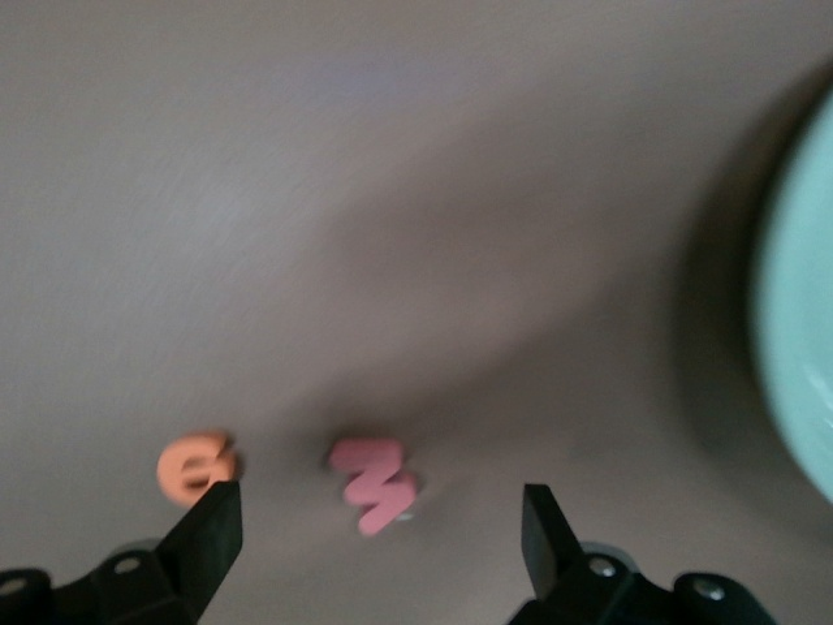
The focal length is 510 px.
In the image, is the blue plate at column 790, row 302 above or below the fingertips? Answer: The blue plate at column 790, row 302 appears above the fingertips in the image.
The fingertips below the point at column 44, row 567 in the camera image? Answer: No.
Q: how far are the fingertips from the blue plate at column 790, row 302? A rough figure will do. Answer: 14 cm away.
